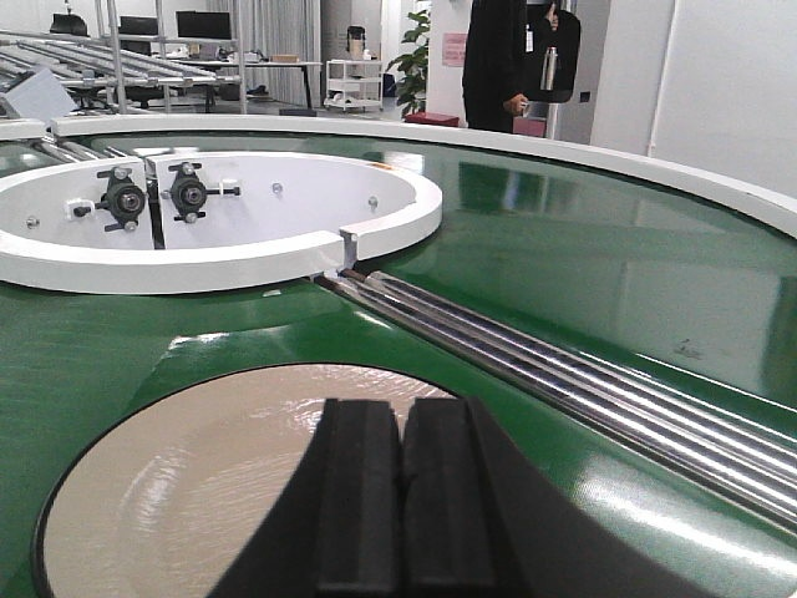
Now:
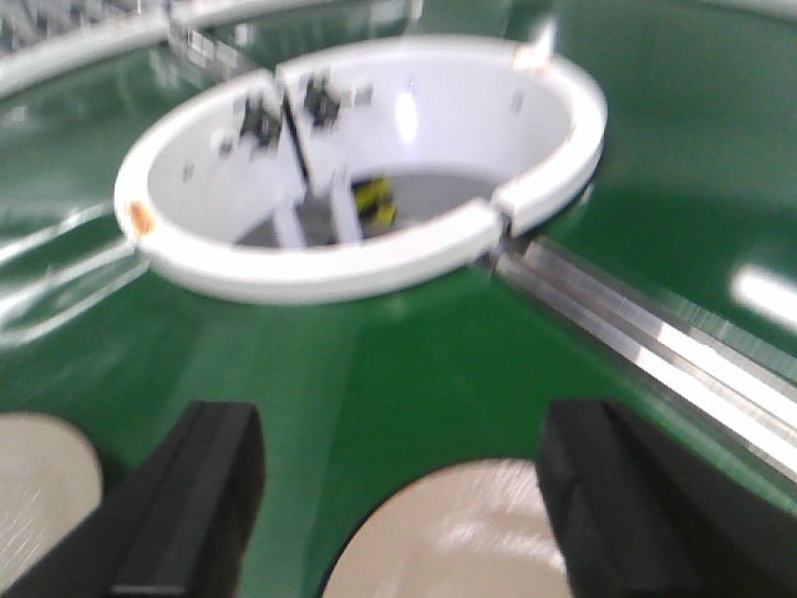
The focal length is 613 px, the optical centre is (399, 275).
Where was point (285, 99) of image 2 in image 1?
[152, 181]
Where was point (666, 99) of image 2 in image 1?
[494, 203]
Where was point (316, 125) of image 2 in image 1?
[181, 208]
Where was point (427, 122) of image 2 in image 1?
[290, 220]
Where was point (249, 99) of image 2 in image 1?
[116, 168]
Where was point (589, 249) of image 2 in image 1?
[423, 274]
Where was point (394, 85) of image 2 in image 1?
[261, 183]
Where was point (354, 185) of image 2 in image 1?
hidden
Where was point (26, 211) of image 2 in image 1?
out of view
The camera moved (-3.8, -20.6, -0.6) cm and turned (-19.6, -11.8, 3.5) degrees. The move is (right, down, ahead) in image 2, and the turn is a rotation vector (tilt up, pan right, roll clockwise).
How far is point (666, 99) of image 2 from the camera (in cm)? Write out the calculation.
Match in image 1: (494, 203)
Lens distortion: small
With the camera's turn undone = (494, 203) rotated by (19.6, 11.8, -3.5) degrees = (637, -52)
Parallax in y = -52 - 99 = -151 px
Pixels from centre = -52 - 275 = -327 px
Depth = (focal length · move down - pixels from centre · move ahead) / parallax = (613 · (-20.6) - (-327) · (-0.6)) / (-151) = (-12627.8 - 196.2) / (-151) = -12824 / (-151) = 84.9 cm
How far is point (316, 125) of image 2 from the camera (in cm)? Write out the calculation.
Match in image 1: (181, 208)
Lens distortion: small
With the camera's turn undone = (181, 208) rotated by (19.6, 11.8, -3.5) degrees = (292, -1)
Parallax in y = -1 - 125 = -126 px
Pixels from centre = -1 - 275 = -276 px
Depth = (focal length · move down - pixels from centre · move ahead) / parallax = (613 · (-20.6) - (-276) · (-0.6)) / (-126) = (-12627.8 - 165.6) / (-126) = -12793.4 / (-126) = 101.5 cm
